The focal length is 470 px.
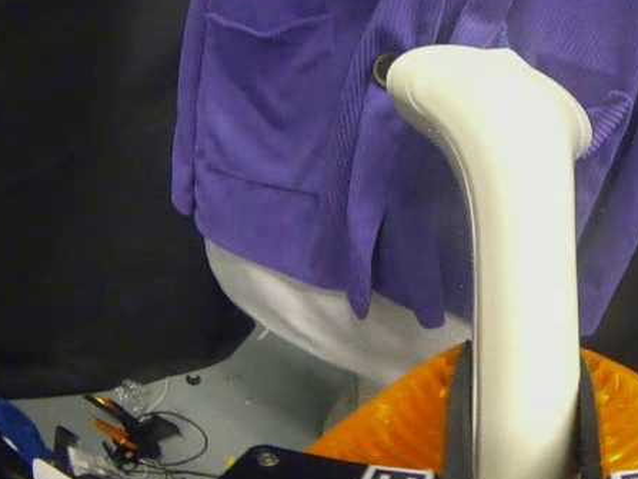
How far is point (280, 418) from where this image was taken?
48.77 inches

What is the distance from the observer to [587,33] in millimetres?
190

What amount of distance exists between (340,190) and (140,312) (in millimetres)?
894

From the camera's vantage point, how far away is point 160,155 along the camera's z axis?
2.900 ft

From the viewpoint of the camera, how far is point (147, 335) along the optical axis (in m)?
1.080

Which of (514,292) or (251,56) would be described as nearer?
(514,292)

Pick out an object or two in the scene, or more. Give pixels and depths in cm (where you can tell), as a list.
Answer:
- cream garment steamer (514,263): 11.9 cm
- dark button (381,69)

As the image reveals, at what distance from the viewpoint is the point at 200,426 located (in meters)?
1.219

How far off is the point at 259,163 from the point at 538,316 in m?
0.279

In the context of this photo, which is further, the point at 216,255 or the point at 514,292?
the point at 216,255

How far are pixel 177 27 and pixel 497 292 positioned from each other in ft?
2.760

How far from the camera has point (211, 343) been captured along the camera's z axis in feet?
3.866

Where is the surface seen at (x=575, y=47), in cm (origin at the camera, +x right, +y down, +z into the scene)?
(12.9, -11.5, 19.7)

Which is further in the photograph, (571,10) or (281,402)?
(281,402)

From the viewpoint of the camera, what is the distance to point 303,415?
1246 millimetres

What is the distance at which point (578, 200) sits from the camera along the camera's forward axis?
249mm

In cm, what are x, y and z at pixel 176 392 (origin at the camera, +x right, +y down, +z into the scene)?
(-47.4, 52.1, 130.0)

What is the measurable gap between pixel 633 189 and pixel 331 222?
0.205 metres
